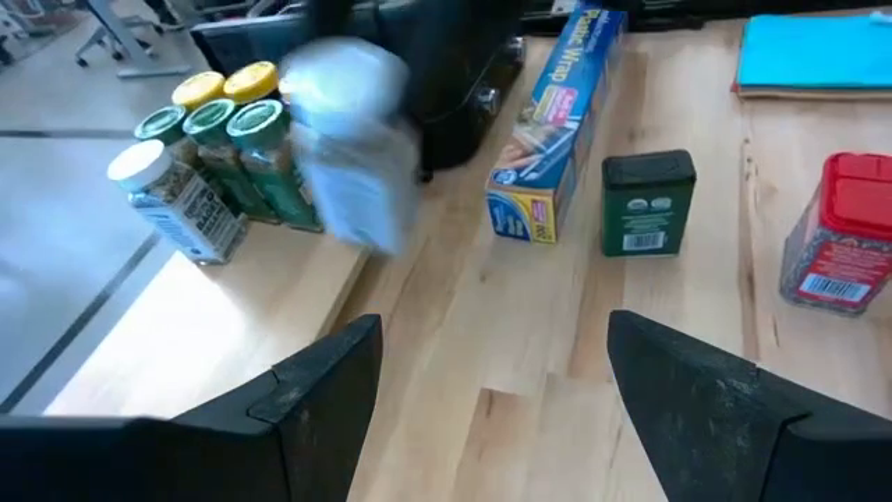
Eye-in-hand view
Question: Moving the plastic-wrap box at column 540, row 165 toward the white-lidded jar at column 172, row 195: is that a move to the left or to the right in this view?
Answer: left

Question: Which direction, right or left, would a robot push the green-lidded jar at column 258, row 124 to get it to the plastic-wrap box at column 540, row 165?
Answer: right

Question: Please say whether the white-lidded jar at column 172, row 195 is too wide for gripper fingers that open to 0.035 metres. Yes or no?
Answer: yes

